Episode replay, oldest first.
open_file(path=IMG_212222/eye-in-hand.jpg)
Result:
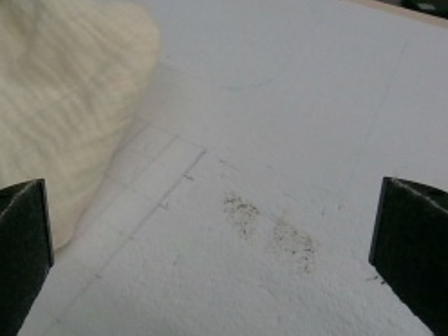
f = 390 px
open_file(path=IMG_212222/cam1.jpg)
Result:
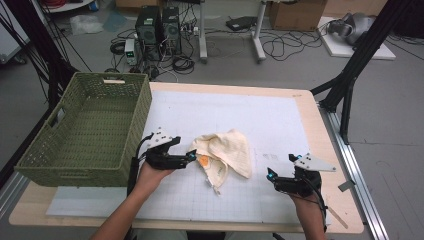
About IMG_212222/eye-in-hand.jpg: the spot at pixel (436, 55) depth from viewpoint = 34 centimeters
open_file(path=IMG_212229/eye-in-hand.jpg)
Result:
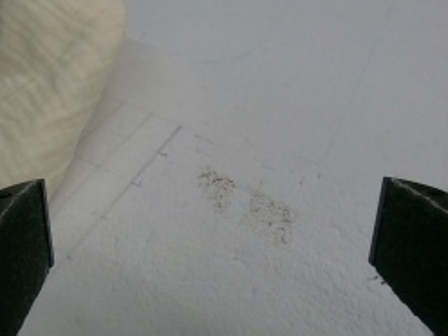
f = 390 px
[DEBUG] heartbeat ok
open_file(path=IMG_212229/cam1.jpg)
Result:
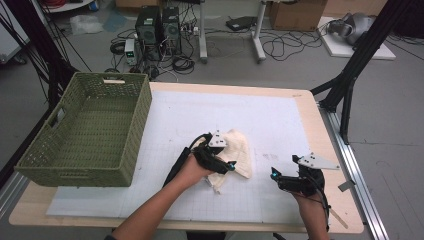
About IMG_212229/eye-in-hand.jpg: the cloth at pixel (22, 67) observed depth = 18 centimeters
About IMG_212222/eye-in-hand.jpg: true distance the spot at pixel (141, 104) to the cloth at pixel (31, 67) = 7 centimeters
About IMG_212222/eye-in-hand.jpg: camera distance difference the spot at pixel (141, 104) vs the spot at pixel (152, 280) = 8 centimeters
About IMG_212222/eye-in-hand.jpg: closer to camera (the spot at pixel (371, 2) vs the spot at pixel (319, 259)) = The spot at pixel (319, 259)
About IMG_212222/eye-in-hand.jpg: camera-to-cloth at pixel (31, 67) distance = 19 centimeters
